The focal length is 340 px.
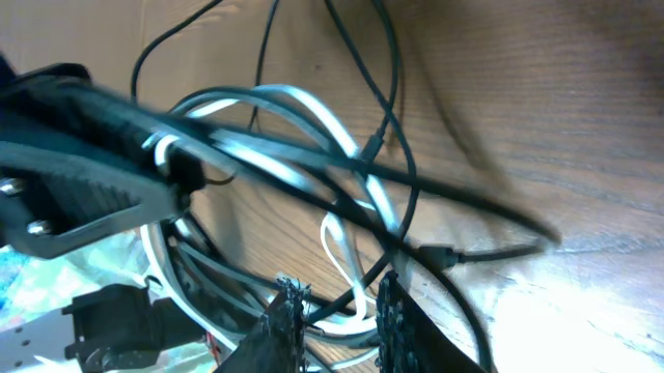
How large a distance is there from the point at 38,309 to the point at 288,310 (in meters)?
1.027

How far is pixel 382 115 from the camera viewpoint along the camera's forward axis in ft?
0.885

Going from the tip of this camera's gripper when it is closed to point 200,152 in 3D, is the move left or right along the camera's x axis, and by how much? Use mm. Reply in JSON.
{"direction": "left", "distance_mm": 43}

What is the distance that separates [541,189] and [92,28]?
0.942 m

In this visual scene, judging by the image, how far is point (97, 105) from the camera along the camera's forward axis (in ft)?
0.430

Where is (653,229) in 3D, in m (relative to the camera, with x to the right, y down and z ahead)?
(0.148, 0.020, 0.153)

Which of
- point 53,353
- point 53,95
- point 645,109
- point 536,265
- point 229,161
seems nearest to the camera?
point 229,161

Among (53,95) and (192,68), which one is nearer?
(53,95)

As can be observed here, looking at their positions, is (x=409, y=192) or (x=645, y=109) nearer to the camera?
(x=645, y=109)

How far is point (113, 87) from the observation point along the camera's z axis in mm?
810

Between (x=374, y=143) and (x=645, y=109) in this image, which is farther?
(x=374, y=143)

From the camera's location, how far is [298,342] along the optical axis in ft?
0.283

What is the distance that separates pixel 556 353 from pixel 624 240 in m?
0.070

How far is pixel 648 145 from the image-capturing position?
154 mm

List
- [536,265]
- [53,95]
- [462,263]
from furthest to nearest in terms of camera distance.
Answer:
[462,263]
[536,265]
[53,95]

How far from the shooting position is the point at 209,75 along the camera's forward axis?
524 millimetres

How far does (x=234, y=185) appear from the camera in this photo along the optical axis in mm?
455

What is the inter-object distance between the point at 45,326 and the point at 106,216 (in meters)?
0.312

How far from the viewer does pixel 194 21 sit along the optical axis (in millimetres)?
574

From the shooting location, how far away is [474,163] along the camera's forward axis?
21.4 cm

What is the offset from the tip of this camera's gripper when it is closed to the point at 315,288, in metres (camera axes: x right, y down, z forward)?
(-0.013, 0.066, 0.232)

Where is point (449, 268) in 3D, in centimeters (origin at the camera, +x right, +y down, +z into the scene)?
(8.1, 5.6, 22.5)

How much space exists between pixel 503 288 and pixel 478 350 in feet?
0.145

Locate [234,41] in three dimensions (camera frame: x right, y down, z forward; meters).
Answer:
(-0.129, -0.197, 0.461)

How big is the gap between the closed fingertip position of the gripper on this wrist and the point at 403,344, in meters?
0.037

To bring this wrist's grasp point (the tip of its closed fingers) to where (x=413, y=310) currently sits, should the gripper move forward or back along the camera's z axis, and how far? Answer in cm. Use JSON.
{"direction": "back", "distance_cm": 2.3}

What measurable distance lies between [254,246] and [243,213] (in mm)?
48
